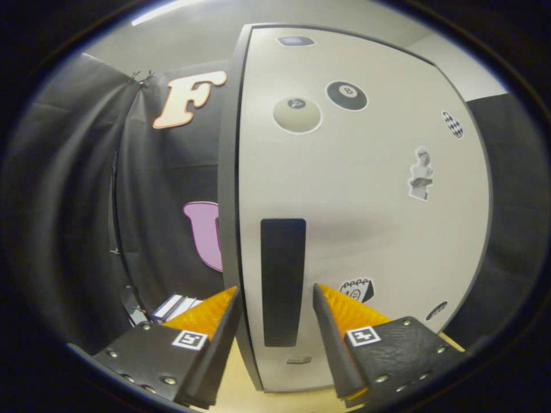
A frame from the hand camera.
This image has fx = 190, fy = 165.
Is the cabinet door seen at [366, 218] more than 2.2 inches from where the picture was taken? Yes
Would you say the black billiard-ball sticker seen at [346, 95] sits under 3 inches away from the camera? No
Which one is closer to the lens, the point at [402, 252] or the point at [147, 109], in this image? The point at [402, 252]
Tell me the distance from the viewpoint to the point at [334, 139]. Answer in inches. 5.6 inches
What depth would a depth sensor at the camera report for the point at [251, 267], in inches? 5.5 inches
